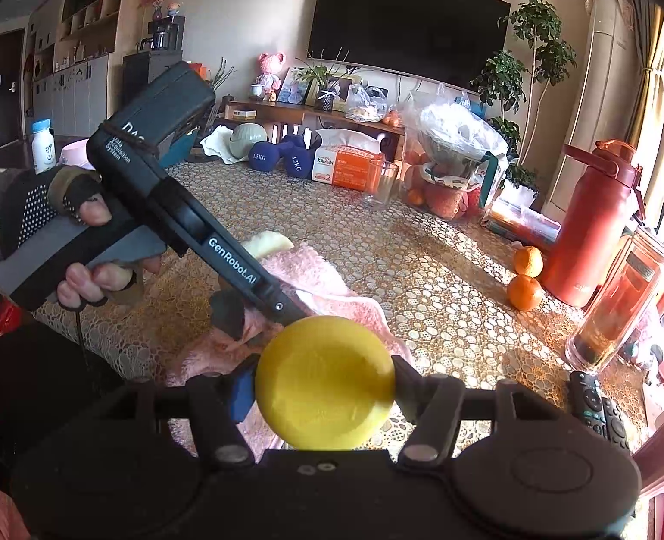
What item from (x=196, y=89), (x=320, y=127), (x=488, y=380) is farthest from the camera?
(x=320, y=127)

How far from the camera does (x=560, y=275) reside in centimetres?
40.3

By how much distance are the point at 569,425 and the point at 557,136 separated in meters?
1.99

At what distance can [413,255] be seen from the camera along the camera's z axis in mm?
436

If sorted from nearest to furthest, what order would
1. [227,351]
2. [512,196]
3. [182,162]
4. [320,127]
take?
[227,351]
[182,162]
[512,196]
[320,127]

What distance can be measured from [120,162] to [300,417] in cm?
14.8

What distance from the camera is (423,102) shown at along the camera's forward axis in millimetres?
485

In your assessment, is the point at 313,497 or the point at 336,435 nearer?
the point at 313,497

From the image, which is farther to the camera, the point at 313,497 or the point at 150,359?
the point at 150,359

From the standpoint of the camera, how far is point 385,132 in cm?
170.4

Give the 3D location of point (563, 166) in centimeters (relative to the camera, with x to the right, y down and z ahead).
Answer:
(126.2, -58.2, 135.3)

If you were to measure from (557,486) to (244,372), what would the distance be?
0.10m

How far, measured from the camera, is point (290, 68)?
6.341ft

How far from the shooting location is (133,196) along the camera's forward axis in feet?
0.47

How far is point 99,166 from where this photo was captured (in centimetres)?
13.6

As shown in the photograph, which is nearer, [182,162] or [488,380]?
[488,380]

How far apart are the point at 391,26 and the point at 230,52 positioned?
1.28m

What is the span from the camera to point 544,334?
333 mm

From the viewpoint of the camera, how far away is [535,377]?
270 millimetres

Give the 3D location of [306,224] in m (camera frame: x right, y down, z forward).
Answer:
(-0.037, -0.067, 0.461)

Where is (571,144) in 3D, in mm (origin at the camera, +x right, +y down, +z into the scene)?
(1287, -693, 1272)

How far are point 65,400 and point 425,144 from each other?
0.62 metres

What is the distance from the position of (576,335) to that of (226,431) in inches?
15.70
